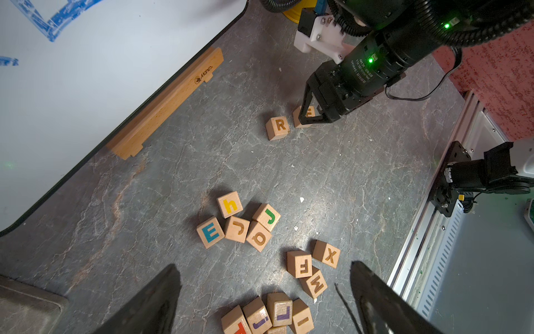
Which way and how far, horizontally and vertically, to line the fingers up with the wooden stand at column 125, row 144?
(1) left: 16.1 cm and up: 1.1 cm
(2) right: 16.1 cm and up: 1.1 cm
(1)
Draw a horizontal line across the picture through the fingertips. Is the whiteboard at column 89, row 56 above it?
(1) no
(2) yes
(2)
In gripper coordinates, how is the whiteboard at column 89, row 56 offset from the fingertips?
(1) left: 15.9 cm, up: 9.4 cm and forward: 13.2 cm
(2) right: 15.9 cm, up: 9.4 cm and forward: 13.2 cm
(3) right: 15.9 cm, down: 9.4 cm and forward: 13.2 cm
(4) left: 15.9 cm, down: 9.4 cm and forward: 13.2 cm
(1)
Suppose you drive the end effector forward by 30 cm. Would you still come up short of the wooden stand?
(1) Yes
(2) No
(2)
